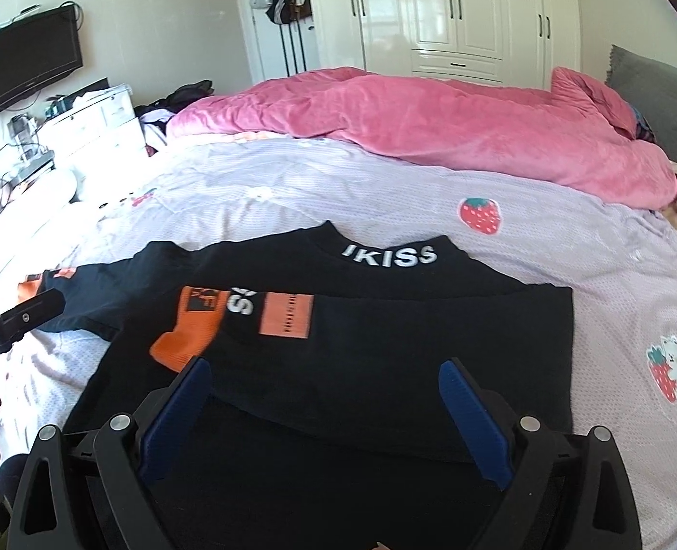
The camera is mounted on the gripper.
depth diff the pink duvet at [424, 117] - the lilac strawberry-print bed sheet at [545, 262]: 172 millimeters.
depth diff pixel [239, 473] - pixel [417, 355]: -59 millimeters.
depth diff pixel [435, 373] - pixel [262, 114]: -490 millimeters.
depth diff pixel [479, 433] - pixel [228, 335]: -161 millimeters.
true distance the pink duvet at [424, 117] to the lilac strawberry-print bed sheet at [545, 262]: 323 millimeters.
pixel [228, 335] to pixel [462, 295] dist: 210 millimeters.
